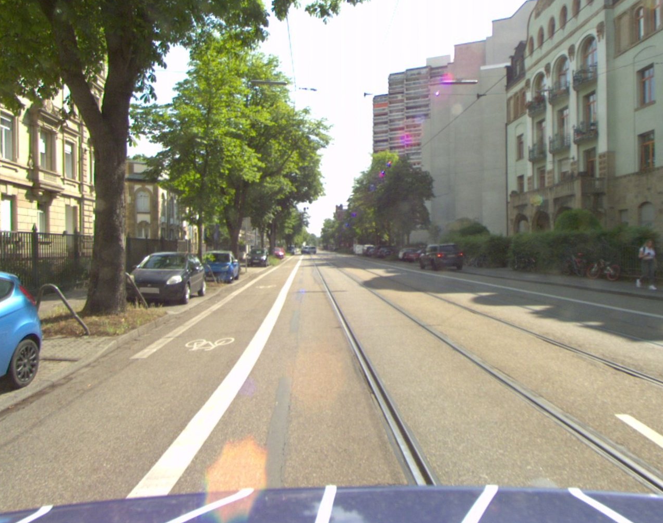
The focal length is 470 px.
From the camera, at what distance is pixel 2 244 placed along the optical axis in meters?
13.0

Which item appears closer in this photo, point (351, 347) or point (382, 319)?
point (351, 347)

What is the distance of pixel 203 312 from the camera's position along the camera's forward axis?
13.0 m

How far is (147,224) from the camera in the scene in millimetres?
44648

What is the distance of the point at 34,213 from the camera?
2461cm

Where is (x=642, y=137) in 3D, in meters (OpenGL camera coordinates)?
(16.72, 6.64, -25.30)

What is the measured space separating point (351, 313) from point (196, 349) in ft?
14.3

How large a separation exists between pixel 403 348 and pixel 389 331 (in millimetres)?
1503

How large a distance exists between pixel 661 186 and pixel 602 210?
3.74m

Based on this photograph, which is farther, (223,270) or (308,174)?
(308,174)

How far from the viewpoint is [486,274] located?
83.0 feet

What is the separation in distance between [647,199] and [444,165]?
4637 cm

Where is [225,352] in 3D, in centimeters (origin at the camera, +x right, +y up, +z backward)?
(-172, -148, -775)

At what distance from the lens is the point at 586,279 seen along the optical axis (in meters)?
19.8

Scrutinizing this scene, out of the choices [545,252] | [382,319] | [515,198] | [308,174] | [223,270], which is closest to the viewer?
[382,319]

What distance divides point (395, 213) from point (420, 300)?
4208cm

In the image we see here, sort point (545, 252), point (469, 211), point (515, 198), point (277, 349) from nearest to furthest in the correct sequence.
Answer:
1. point (277, 349)
2. point (545, 252)
3. point (515, 198)
4. point (469, 211)

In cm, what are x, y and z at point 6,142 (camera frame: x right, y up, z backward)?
(-1579, 581, -2301)

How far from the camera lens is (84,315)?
950 cm

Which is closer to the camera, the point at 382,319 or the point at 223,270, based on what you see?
the point at 382,319

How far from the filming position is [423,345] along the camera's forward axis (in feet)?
25.8

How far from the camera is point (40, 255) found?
48.7ft

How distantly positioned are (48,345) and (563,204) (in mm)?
28861
